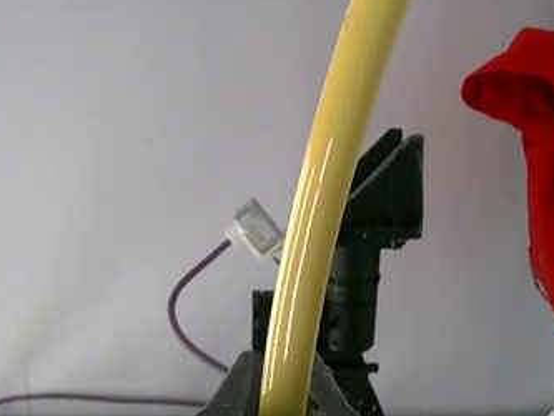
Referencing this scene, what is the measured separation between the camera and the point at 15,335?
940mm

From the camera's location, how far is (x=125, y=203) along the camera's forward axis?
0.891 metres

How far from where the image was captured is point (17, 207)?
889 millimetres

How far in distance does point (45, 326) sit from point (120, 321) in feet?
0.353

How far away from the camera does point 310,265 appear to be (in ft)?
0.295

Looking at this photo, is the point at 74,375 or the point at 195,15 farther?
the point at 74,375

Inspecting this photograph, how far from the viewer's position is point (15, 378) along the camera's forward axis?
95.8 centimetres

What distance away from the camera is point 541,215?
2.049 feet

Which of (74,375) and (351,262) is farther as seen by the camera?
(74,375)

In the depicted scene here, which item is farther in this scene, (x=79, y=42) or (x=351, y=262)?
(x=79, y=42)

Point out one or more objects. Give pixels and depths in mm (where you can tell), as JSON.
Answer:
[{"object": "trousers", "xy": [549, 175], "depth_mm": 605}, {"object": "bare hanger", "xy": [341, 108]}]

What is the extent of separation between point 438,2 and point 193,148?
361mm

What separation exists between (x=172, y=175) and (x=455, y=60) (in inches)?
15.68

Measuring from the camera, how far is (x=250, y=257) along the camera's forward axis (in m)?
0.912

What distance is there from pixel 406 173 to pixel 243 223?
0.480ft

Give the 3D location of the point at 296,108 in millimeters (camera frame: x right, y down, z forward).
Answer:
(27, -127, 860)

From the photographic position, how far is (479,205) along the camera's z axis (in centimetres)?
90.4

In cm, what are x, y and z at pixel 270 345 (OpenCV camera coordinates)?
(-0.1, 2.1, 9.7)
